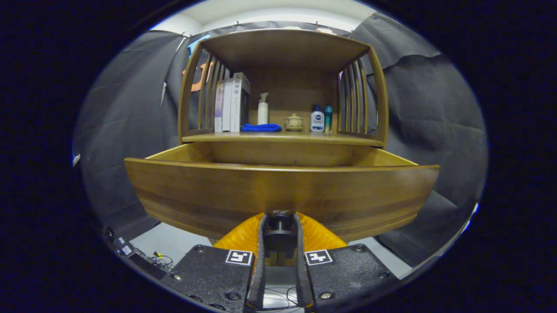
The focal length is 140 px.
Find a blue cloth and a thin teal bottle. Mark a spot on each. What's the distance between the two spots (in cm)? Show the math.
Blue cloth: at (261, 127), depth ≈ 49.2 cm
Thin teal bottle: at (328, 118), depth ≈ 58.9 cm
Gap in the image plane ≈ 29.5 cm
Depth gap = 58.9 − 49.2 = 9.7 cm
Total distance = √(gap in the image plane² + depth gap²) = √(29.5² + 9.7²) = 31.1 cm
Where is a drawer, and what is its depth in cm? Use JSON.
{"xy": [283, 191], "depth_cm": 13.5}
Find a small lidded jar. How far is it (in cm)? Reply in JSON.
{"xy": [293, 122], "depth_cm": 54.8}
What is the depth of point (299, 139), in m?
0.305
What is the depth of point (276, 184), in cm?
13.2
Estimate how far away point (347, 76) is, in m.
0.451
